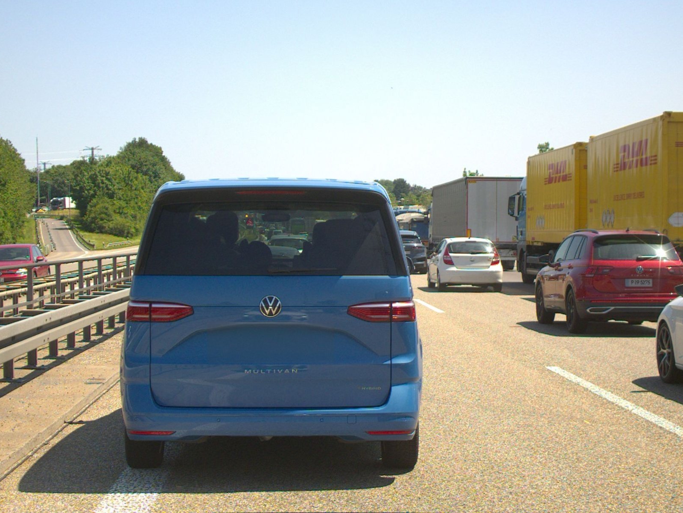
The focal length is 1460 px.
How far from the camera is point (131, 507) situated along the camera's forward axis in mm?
8166

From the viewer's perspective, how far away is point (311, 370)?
28.8 ft

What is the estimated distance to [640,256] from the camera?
73.4 ft

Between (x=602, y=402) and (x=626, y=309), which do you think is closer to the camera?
(x=602, y=402)

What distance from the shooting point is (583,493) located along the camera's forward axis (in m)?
8.74

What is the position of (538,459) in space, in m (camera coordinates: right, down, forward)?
(1.36, 1.39, 10.10)

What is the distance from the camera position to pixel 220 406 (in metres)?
8.76

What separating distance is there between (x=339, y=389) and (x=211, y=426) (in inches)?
31.3

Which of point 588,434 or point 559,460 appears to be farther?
point 588,434

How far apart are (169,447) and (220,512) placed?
1.24 meters

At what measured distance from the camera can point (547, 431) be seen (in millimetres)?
11549

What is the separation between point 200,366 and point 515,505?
6.67 feet

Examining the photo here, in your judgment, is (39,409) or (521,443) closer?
(521,443)

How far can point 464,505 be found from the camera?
27.3 feet

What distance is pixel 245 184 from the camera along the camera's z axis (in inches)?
364

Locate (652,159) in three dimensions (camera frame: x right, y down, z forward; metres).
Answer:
(6.69, -2.06, 31.53)

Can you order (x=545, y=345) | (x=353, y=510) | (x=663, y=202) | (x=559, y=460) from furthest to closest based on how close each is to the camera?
(x=663, y=202), (x=545, y=345), (x=559, y=460), (x=353, y=510)

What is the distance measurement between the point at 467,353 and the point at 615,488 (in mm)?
9946

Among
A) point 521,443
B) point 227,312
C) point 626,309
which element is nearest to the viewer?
point 227,312

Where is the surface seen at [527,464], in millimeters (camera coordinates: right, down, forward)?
(1247, 1382, 9817)

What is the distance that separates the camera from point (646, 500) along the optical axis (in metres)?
8.53

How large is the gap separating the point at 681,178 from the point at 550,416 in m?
18.3

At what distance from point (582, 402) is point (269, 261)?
5.25 metres
